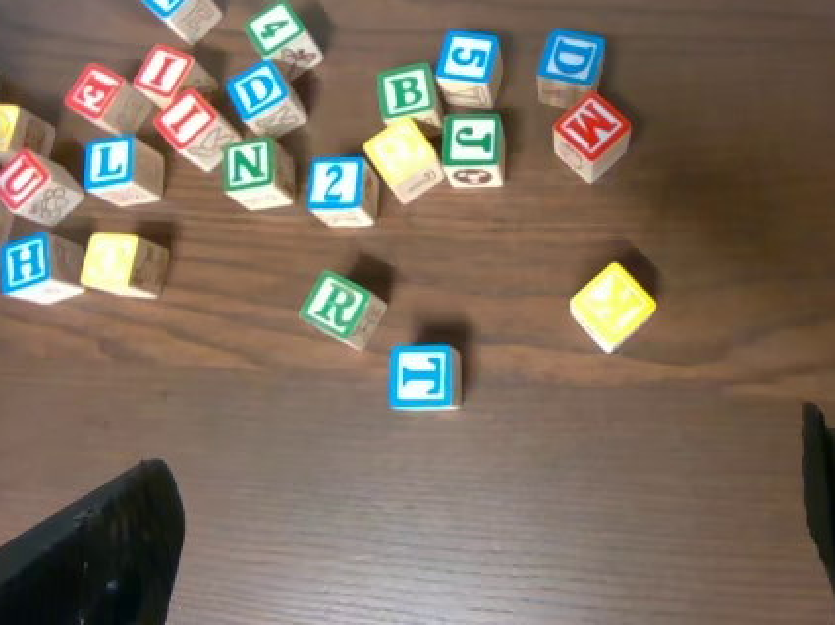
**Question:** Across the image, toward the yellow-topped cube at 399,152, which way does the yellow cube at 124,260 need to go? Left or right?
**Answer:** Right

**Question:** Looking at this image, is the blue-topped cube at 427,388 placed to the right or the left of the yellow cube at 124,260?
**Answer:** Right

